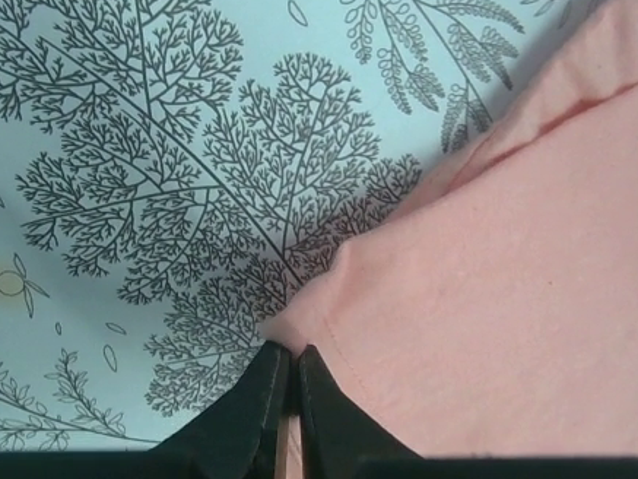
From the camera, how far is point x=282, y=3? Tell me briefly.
Maybe 13.1 centimeters.
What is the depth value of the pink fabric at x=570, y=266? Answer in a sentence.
It's roughly 18.4 centimeters from the lens.
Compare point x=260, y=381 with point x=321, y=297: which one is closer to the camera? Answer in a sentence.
That would be point x=260, y=381.
